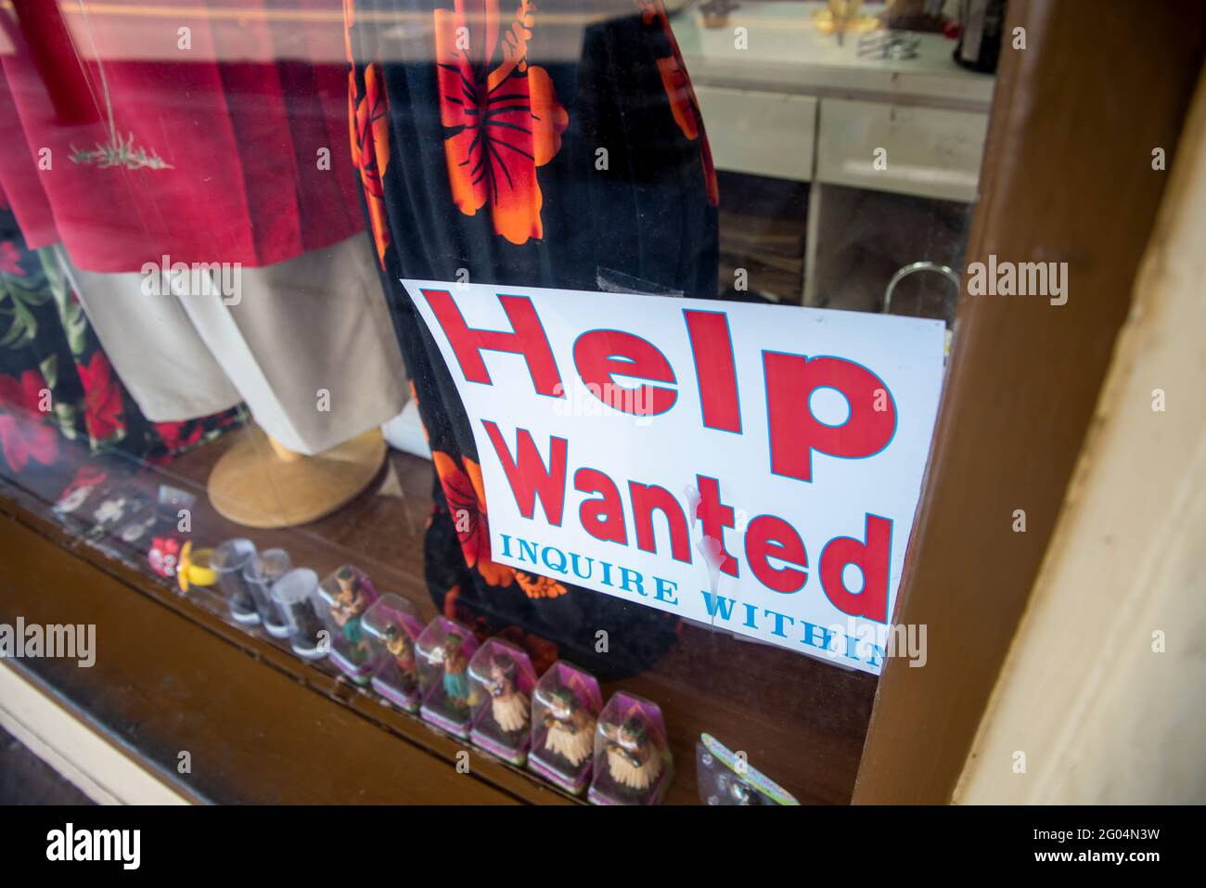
the white sign board overall length:
372 millimetres
the white sign board vs the wooden mannequin stand nearer:
the white sign board
longest side of the wooden mannequin stand:
230 millimetres
3D distance between the white pants near (256,341) and the wooden mannequin stand near (290,479):
253 millimetres
